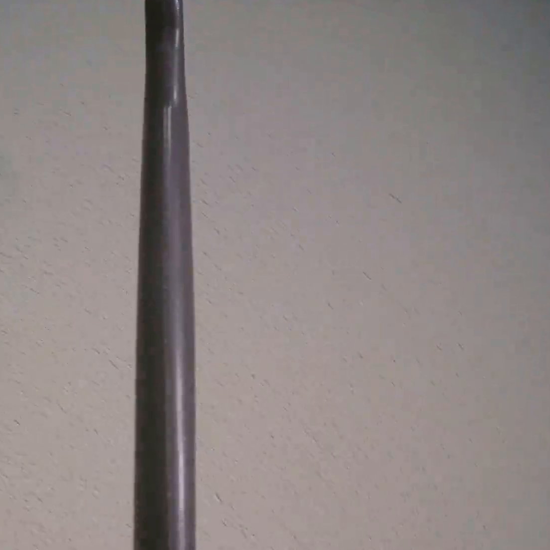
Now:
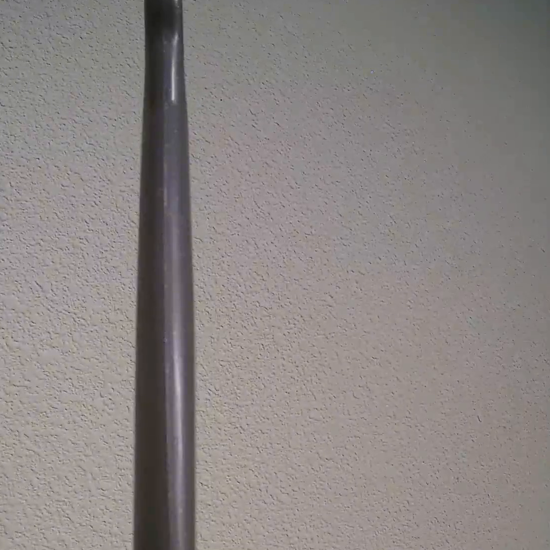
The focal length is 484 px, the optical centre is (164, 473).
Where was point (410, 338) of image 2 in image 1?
out of view
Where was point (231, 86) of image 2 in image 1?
[424, 303]
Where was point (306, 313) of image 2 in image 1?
[461, 546]
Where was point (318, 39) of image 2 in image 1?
[506, 252]
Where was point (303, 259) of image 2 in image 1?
[466, 490]
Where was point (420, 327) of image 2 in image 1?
out of view
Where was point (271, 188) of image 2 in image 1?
[447, 416]
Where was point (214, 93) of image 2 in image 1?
[408, 311]
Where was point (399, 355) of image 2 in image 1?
out of view
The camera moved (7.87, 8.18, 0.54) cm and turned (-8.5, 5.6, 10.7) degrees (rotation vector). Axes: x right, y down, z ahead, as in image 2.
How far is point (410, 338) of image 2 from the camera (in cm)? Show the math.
In image 1: out of view, so can't triangulate
Estimated depth ≈ 38.3 cm
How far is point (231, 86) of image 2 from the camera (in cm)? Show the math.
In image 1: (424, 303)
Lens distortion: too large to triangulate
Estimated depth ≈ 32.8 cm
